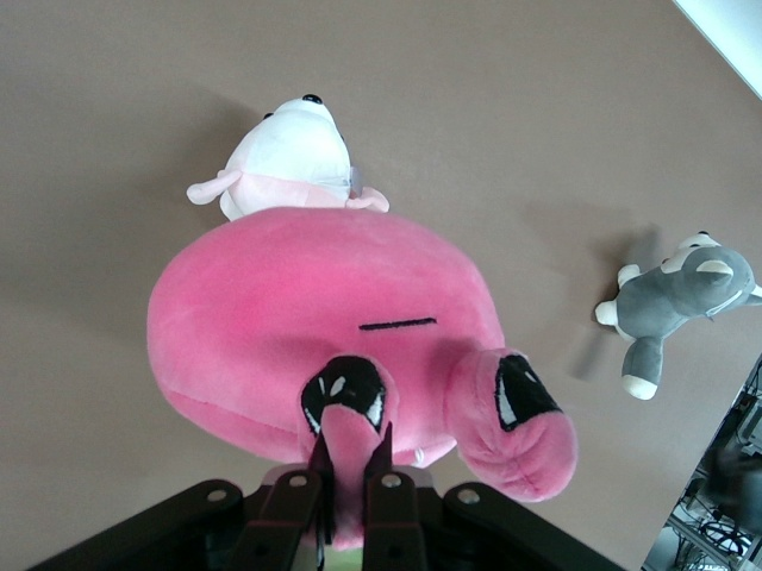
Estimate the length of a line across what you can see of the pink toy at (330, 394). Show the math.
Actual span ≈ 13.0 cm
Endpoints: (242, 449), (491, 297)
Span in the image = √((491 - 242)² + (449 - 297)²) = 292 px
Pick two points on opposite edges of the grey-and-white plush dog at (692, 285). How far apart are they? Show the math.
Actual span ≈ 19.6 cm
Endpoints: (627, 341), (734, 250)
Span in the image = √((734 - 627)² + (341 - 250)²) = 140 px
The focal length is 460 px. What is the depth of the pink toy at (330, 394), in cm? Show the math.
Depth = focal length · actual span / span in the image = 460 · 13.0 / 292 = 20.5 cm
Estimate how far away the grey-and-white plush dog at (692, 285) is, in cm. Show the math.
Depth = focal length · actual span / span in the image = 460 · 19.6 / 140 = 64.4 cm
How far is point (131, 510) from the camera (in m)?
0.541
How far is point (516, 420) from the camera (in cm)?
16.4
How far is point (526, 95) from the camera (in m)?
0.600
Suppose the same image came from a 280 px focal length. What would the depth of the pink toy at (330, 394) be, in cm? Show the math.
Depth = focal length · actual span / span in the image = 280 · 13.0 / 292 = 12.5 cm
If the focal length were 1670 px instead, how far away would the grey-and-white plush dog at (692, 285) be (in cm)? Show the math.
Depth = focal length · actual span / span in the image = 1670 · 19.6 / 140 = 233.8 cm
